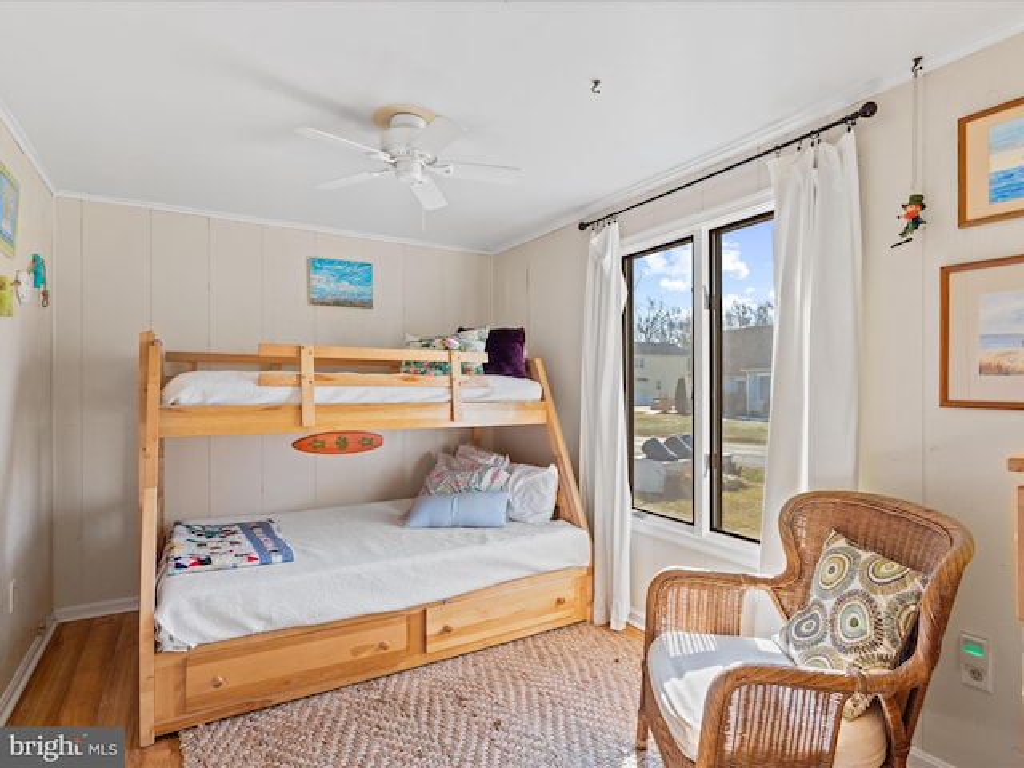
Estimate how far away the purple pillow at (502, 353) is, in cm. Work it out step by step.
Opposite edges: (505, 328), (505, 376)
True span ≈ 30.4 cm
Span in the image = 376 - 328 = 48 px
Focal length ≈ 570 px
Distance from the camera = focal length · true span / span in the image = 570 · 30.4 / 48 = 361.0 cm
